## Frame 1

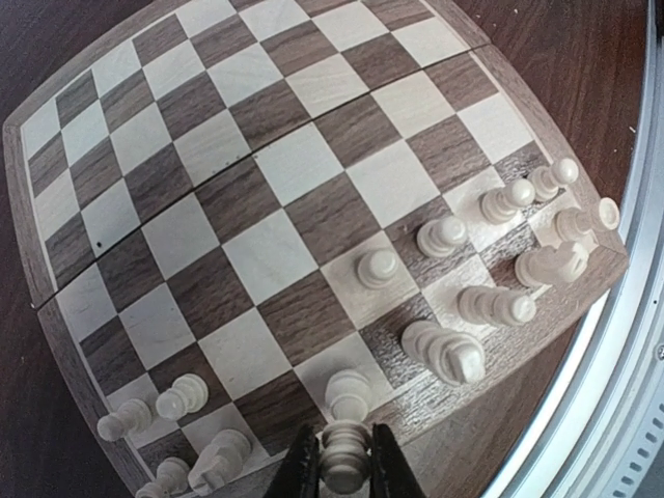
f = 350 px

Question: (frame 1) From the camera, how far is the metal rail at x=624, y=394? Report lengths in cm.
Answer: Along the camera's viewing axis, the metal rail at x=624, y=394 is 15.7 centimeters out.

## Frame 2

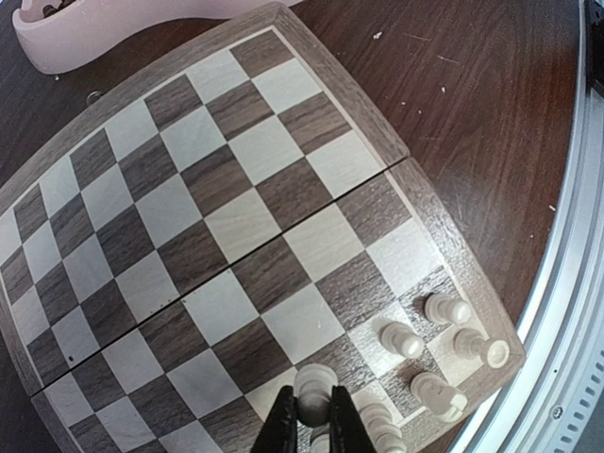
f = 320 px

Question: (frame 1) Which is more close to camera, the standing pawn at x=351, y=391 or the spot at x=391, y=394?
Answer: The nearer to the camera, of the standing pawn at x=351, y=391 and the spot at x=391, y=394, is the standing pawn at x=351, y=391.

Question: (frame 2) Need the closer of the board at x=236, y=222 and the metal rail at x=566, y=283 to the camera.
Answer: Of the board at x=236, y=222 and the metal rail at x=566, y=283, the shallower in depth is the board.

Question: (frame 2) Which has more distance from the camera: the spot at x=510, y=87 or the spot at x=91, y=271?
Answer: Checking the spot at x=91, y=271 against the spot at x=510, y=87, the farther from the camera turns out to be the spot at x=510, y=87.

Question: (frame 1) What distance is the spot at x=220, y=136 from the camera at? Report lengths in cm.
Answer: The estimated depth of the spot at x=220, y=136 from the camera is 14.7 centimeters.

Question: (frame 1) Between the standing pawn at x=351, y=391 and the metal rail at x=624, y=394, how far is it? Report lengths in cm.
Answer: As the crow flies, the metal rail at x=624, y=394 to the standing pawn at x=351, y=391 is 18.1 centimeters.

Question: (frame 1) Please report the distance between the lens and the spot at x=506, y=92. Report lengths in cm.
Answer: The distance from the camera to the spot at x=506, y=92 comes out to 15.1 centimeters.

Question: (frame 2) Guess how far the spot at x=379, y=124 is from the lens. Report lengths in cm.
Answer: Along the camera's viewing axis, the spot at x=379, y=124 is 16.5 centimeters out.

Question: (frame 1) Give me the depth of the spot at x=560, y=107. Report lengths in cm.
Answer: In camera coordinates, the spot at x=560, y=107 has a depth of 17.8 centimeters.

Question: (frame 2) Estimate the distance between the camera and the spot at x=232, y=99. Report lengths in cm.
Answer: In camera coordinates, the spot at x=232, y=99 has a depth of 16.5 centimeters.

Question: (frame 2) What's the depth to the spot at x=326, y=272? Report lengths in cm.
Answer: The camera is separated from the spot at x=326, y=272 by 15.4 centimeters.

